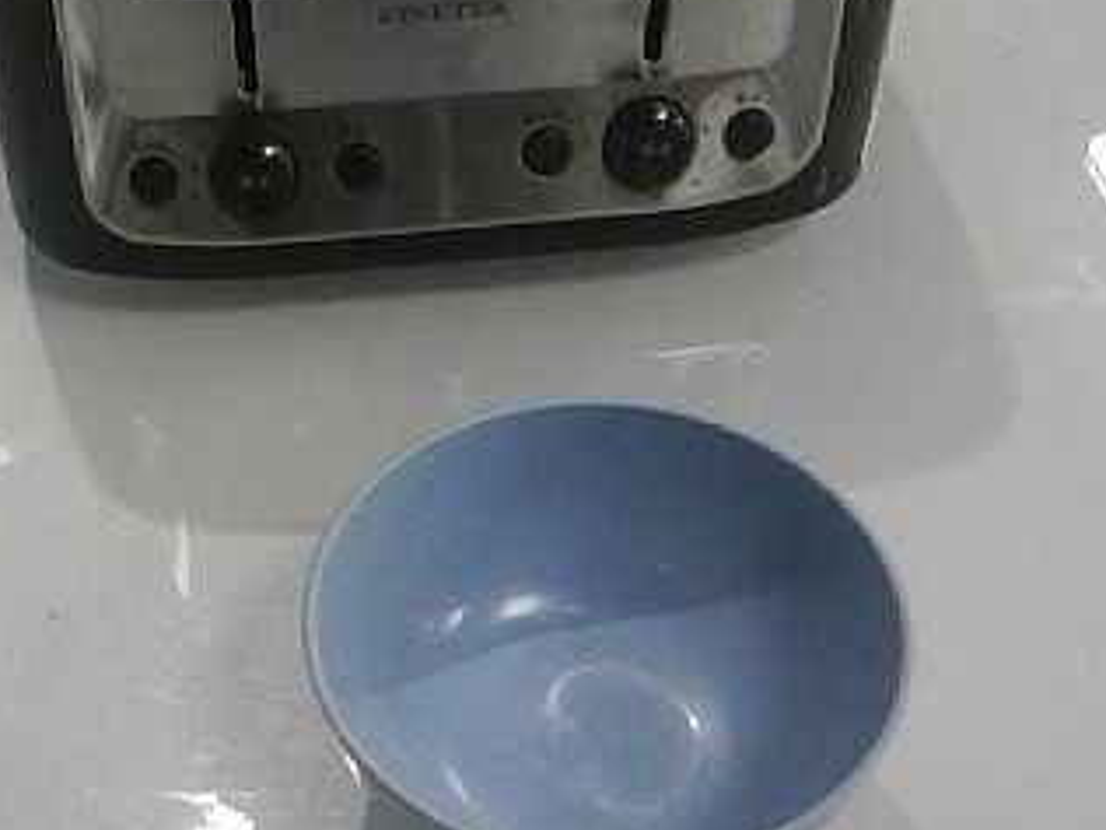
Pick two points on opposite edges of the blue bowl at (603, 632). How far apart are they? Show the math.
True size: about 13.2 cm
Edges: (308, 589), (901, 688)
Size in the image = sqrt((901 - 308)^2 + (688 - 589)^2) = 601 px
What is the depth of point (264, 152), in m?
0.498
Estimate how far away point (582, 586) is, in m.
0.442
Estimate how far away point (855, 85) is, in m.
0.502
